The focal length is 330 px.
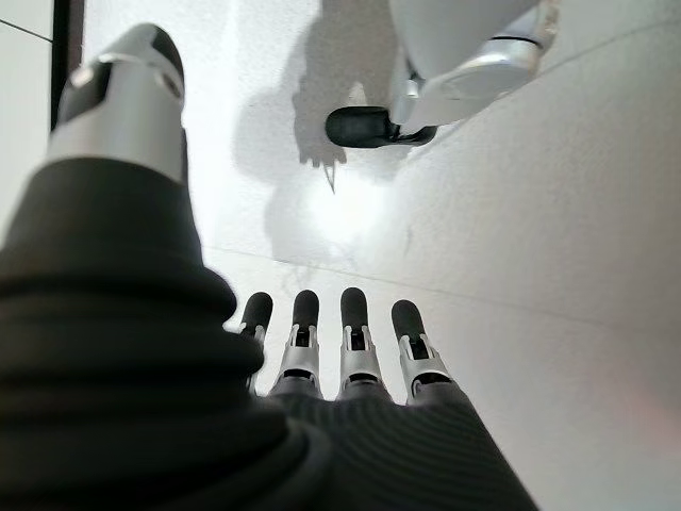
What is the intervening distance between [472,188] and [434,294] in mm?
208

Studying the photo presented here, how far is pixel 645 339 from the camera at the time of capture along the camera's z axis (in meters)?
0.666

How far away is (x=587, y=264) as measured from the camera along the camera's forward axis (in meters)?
0.633

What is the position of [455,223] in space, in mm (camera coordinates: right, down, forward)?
(252, -24, 620)

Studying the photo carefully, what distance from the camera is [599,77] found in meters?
0.565

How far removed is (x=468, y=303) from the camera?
25.79 inches

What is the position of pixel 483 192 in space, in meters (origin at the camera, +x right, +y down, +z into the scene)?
(0.295, -0.079, 0.607)

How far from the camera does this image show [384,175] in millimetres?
599

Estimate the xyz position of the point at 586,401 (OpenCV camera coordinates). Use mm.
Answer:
(539, 334, 695)

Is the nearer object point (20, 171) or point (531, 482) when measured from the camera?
point (20, 171)

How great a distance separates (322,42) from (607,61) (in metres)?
0.462

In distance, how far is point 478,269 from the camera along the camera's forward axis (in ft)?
2.104

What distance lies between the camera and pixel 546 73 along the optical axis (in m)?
0.562

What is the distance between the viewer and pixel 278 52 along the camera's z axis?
0.558 meters

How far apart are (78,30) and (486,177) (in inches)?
28.00

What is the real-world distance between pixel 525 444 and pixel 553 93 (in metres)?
0.682

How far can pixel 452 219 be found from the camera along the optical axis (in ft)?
2.032

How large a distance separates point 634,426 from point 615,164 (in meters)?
0.546

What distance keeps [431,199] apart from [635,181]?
0.347m
